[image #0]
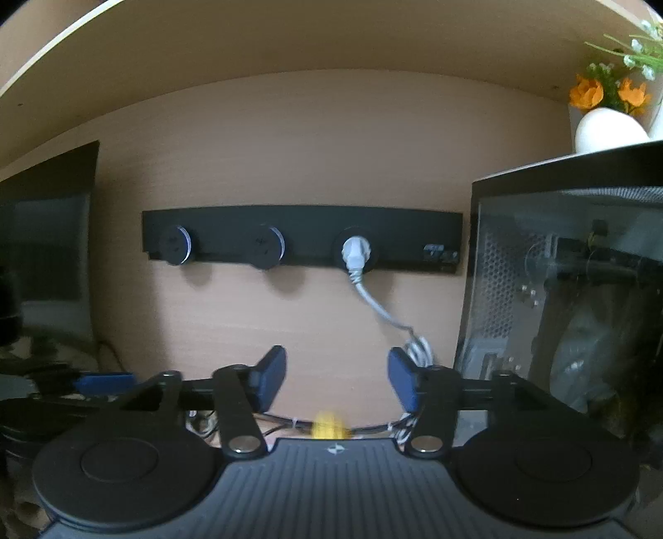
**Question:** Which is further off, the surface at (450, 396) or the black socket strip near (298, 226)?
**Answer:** black socket strip near (298, 226)

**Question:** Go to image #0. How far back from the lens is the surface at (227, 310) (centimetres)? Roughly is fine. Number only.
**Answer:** 46

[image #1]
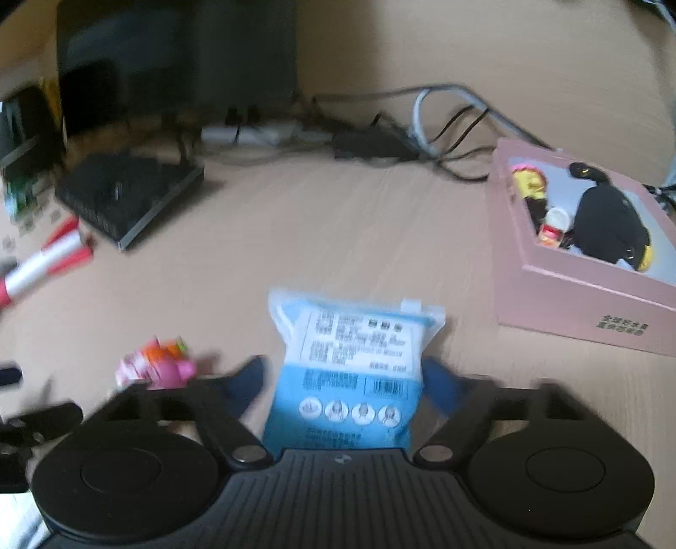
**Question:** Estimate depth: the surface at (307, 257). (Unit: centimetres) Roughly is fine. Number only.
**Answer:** 25

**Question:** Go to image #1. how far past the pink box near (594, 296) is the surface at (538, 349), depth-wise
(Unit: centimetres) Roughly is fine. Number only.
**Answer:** 3

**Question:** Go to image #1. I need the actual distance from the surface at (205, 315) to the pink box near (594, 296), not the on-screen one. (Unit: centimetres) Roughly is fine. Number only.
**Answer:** 26

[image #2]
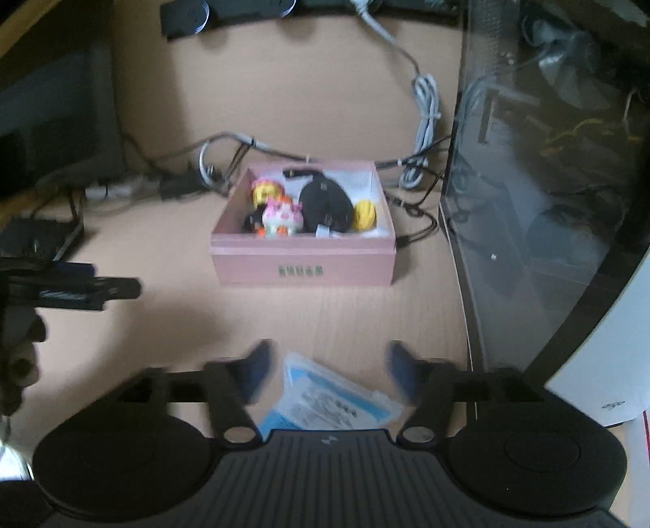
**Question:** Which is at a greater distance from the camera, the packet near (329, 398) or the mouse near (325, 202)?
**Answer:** mouse

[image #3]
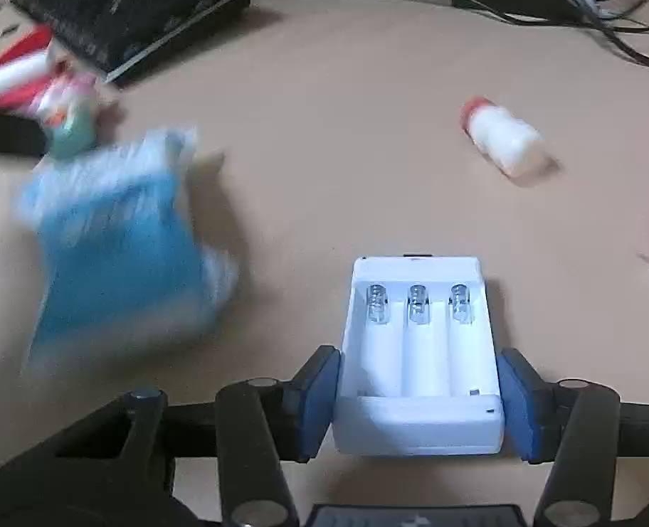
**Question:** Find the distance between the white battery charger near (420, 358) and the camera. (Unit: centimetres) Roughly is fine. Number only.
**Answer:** 14

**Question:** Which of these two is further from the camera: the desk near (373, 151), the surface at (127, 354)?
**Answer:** desk near (373, 151)

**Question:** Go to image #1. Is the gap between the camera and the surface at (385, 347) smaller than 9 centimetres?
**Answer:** no

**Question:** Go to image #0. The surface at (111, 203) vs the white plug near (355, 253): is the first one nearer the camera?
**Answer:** no

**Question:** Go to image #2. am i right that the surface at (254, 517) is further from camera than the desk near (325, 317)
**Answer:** no

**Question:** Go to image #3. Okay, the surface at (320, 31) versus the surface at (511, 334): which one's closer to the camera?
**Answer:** surface at (511, 334)

